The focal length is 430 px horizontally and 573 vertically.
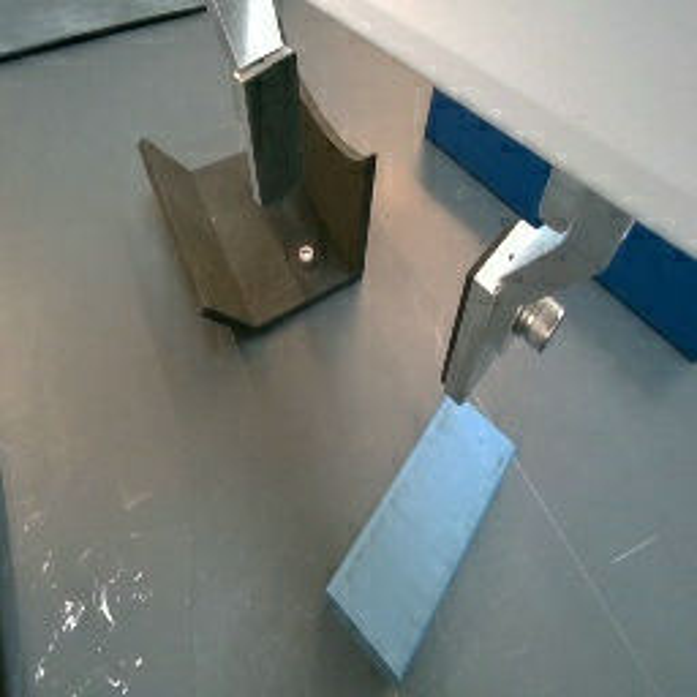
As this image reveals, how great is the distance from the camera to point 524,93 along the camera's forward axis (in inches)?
2.57

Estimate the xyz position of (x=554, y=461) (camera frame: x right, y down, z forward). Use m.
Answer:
(0.120, 0.048, 0.237)

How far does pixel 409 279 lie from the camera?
0.946ft

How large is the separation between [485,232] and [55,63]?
0.383m

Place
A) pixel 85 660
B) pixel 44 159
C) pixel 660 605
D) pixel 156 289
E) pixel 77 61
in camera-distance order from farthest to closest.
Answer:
pixel 77 61
pixel 44 159
pixel 156 289
pixel 660 605
pixel 85 660

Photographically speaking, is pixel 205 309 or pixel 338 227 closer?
pixel 205 309

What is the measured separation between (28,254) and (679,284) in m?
0.416

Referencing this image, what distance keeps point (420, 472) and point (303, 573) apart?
0.221ft

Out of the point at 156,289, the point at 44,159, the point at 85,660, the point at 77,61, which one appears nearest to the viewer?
the point at 85,660

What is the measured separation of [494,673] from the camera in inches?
7.54

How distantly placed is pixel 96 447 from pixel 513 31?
239 mm

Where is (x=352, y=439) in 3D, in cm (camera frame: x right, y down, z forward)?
(0.7, 3.8, 23.6)

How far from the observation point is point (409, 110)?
1.216ft

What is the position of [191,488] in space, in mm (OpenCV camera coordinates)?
(-77, 55, 220)

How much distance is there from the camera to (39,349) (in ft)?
0.819

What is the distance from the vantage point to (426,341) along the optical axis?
26.7 cm

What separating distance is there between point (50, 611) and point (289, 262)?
0.614 ft

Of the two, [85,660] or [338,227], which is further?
[338,227]

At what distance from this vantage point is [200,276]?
0.773ft

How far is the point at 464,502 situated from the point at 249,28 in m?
0.170

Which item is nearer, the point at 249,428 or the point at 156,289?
the point at 249,428

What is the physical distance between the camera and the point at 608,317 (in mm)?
284

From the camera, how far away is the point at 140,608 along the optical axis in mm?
195
